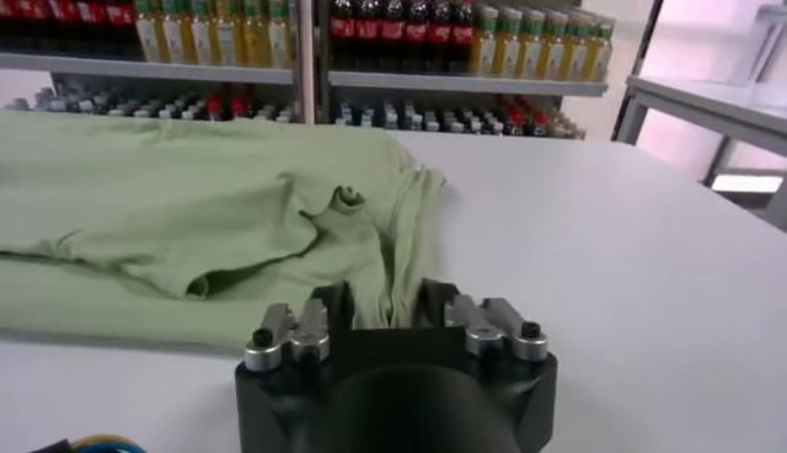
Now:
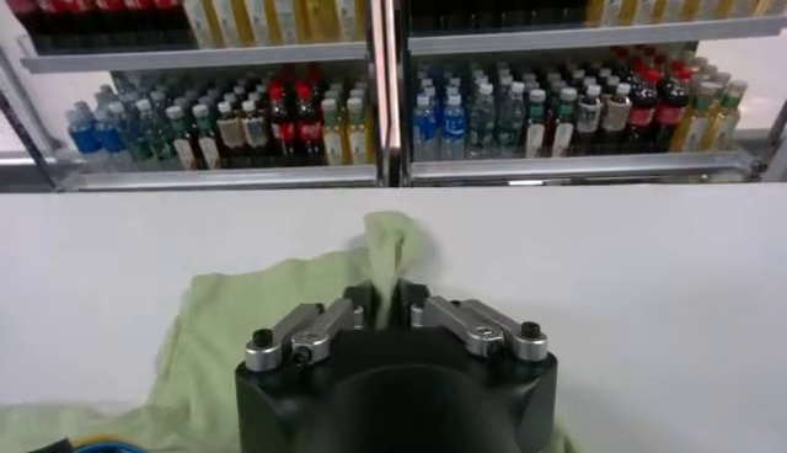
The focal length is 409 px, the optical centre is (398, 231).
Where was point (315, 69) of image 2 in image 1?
[251, 93]
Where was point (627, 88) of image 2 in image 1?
[501, 126]
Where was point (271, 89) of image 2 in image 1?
[209, 103]
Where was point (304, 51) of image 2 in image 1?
[240, 73]
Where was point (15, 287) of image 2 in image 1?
[25, 141]
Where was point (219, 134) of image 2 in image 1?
hidden
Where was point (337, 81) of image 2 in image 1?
[270, 104]
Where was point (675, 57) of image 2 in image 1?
[540, 109]
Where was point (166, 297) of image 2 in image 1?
[126, 149]
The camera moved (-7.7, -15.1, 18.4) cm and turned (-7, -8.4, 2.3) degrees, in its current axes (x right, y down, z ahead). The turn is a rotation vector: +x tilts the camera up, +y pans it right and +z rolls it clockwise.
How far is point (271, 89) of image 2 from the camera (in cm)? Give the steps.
In image 1: (209, 103)
Lens distortion: small
Without the rotation = (209, 103) rotated by (7, 8.4, -2.3) degrees = (265, 61)
Parallax in y = 61 - 89 = -28 px
Pixels from centre = 61 - 231 = -170 px
Depth = (focal length · move down - pixels from centre · move ahead) / parallax = (409 · (-15.1) - (-170) · 18.4) / (-28) = (-6175.9 - (-3128)) / (-28) = -3047.9 / (-28) = 108.9 cm
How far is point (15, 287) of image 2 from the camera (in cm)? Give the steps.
In image 1: (25, 141)
Lens distortion: small
Without the rotation = (25, 141) rotated by (7, 8.4, -2.3) degrees = (110, 113)
Parallax in y = 113 - 287 = -174 px
Pixels from centre = 113 - 231 = -118 px
Depth = (focal length · move down - pixels from centre · move ahead) / parallax = (409 · (-15.1) - (-118) · 18.4) / (-174) = (-6175.9 - (-2171.2)) / (-174) = -4004.7 / (-174) = 23.0 cm
